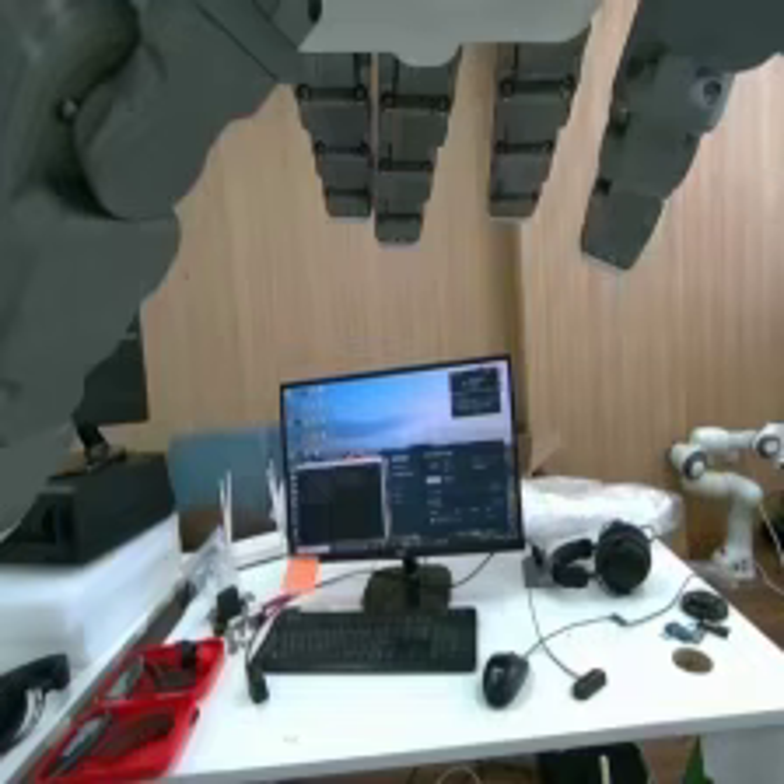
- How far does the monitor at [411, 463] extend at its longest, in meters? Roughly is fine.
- approximately 0.52 m
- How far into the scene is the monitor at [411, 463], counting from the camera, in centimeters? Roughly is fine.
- approximately 108 cm
